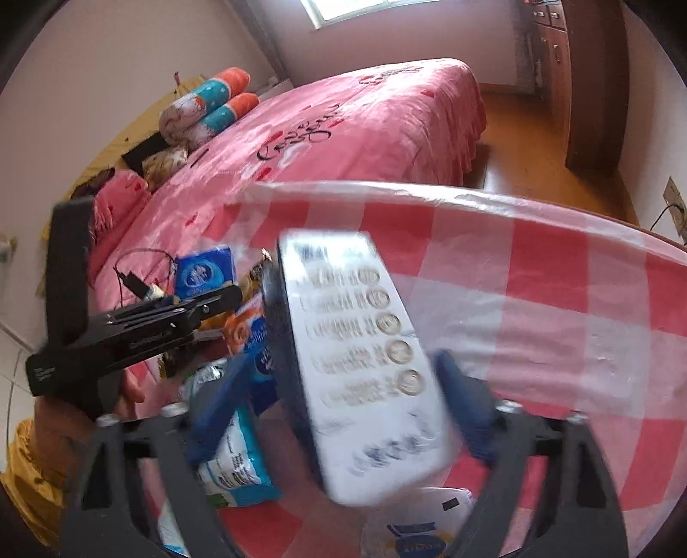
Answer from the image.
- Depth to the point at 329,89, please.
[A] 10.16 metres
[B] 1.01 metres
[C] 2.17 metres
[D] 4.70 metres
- [B]
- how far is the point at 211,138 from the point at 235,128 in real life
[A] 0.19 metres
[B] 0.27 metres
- [B]
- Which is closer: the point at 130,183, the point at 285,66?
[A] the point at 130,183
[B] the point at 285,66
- [A]
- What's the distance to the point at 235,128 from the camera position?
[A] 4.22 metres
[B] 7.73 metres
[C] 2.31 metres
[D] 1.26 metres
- [D]
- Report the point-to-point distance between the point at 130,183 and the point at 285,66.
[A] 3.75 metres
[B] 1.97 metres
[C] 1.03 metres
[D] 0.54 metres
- [B]
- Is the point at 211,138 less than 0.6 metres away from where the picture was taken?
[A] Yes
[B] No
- [B]
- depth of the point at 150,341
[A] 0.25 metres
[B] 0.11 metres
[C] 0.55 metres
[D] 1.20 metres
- [B]
